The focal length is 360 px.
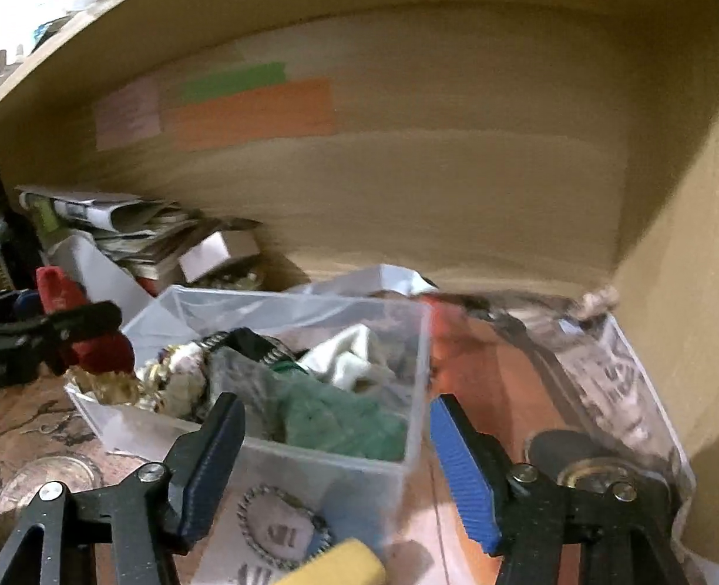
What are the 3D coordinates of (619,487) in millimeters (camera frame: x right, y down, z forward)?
(65, 46, 62)

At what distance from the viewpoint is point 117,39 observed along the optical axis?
7.44 inches

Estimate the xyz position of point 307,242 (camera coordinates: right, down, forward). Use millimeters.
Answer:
(-63, -61, 435)

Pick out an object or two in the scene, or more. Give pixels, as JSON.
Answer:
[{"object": "dark bottle", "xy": [8, 229]}, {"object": "clear plastic bin", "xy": [321, 463]}]

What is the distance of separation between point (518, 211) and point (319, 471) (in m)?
0.32

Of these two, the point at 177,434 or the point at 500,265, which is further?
the point at 500,265

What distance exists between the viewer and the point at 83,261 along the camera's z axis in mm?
342

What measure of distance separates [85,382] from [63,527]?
0.579 feet

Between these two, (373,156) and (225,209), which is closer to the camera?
(373,156)

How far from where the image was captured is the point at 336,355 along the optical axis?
11.34 inches

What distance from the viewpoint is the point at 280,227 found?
1.424ft

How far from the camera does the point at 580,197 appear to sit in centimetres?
32.2

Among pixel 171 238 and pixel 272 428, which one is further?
pixel 171 238

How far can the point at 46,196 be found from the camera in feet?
1.06

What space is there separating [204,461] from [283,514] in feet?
0.55

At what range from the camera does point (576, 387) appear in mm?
282

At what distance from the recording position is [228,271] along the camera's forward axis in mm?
413

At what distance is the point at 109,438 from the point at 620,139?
55.7 centimetres
